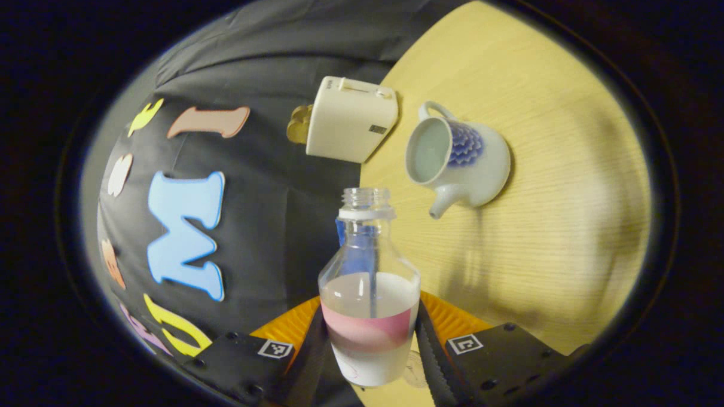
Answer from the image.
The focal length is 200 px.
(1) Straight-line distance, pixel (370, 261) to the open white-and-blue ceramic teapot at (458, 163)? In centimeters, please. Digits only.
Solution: 9.8
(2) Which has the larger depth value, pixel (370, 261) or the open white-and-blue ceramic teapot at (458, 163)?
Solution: open white-and-blue ceramic teapot at (458, 163)
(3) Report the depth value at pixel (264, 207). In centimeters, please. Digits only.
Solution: 45.5
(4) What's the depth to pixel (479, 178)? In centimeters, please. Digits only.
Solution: 12.8
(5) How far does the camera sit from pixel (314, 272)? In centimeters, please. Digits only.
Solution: 47.9
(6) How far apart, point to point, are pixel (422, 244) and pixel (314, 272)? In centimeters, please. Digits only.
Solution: 34.6
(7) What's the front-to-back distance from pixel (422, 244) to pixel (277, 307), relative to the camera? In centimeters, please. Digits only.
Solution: 16.4
